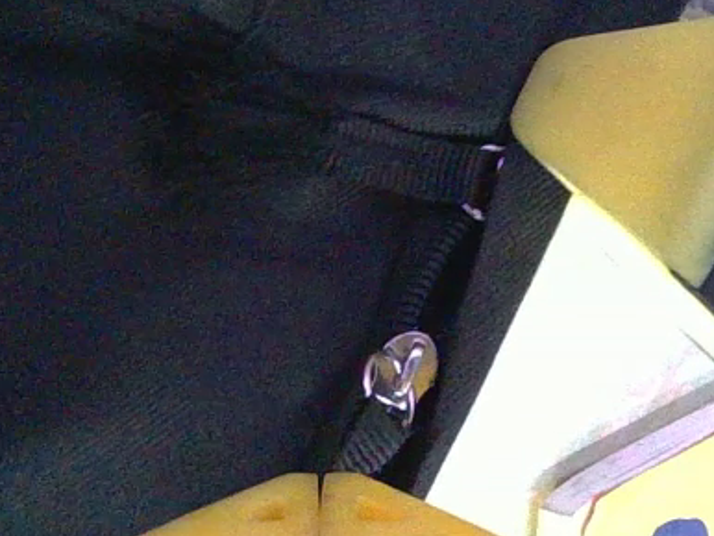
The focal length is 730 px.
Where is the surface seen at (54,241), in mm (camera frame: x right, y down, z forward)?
(-48, -4, 113)

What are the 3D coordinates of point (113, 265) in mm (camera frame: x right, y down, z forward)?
(-41, 0, 119)

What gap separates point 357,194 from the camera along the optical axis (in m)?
0.13

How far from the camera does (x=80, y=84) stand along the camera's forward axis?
0.11 metres

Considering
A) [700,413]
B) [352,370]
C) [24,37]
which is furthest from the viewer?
[700,413]

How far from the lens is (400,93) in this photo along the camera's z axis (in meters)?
0.12

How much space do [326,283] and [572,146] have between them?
0.05 meters

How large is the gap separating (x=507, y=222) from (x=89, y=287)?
0.07 m

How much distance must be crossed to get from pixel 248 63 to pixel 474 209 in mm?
46

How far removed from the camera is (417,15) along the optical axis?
11.3 cm

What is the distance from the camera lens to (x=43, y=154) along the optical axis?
10.8 cm

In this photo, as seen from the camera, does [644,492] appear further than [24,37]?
Yes

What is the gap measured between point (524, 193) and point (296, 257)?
0.04 meters

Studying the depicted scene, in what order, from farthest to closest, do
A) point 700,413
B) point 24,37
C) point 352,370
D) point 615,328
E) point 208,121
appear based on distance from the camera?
point 700,413 > point 615,328 > point 352,370 > point 208,121 > point 24,37

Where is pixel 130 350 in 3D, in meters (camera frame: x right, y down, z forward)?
(-0.039, 0.014, 0.122)

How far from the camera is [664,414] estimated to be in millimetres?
284

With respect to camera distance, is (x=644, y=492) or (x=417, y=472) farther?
(x=644, y=492)

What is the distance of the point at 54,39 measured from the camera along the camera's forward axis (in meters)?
0.10

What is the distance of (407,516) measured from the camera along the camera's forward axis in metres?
0.08

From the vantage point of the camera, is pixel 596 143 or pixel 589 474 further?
pixel 589 474

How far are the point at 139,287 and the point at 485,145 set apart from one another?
2.53 inches

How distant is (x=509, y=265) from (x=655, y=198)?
37 millimetres

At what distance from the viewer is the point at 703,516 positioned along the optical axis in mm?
289
